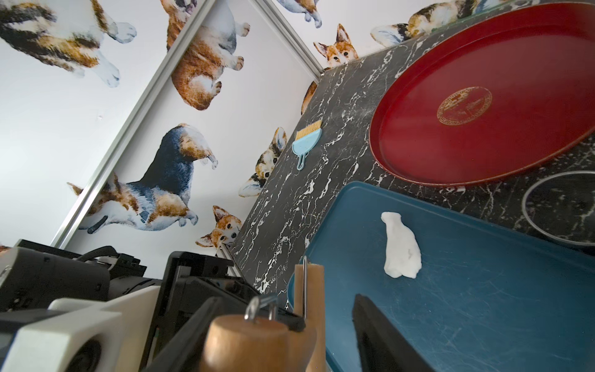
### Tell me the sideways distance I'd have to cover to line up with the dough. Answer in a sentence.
With respect to the gripper tips, the lateral displacement of the dough is 16.5 centimetres to the right.

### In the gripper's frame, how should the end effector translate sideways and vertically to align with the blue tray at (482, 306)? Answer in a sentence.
In gripper coordinates, pointing the fingers straight at the blue tray at (482, 306) calls for a shift of 21.4 centimetres to the right and 12.4 centimetres down.

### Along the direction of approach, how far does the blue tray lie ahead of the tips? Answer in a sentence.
Along the tool axis, the blue tray sits beyond the tool tip by 9.0 centimetres.

